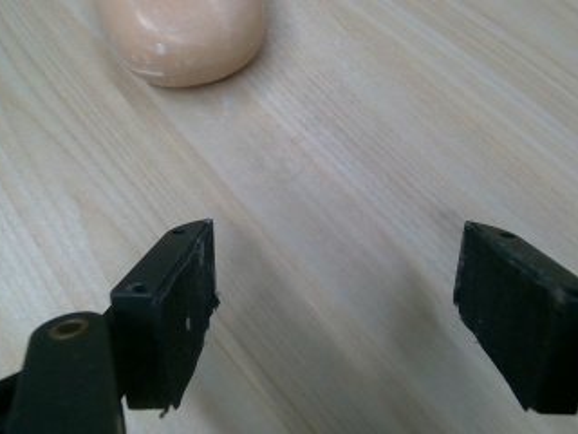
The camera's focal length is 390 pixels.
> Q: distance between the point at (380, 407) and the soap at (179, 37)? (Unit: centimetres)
about 12.3 cm
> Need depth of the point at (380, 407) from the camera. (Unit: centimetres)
about 10.9 cm
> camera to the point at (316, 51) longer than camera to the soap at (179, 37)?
yes
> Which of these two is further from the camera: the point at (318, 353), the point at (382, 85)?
the point at (382, 85)
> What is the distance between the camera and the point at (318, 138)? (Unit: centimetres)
about 13.4 cm
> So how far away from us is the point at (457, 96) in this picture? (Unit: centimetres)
about 13.9 cm
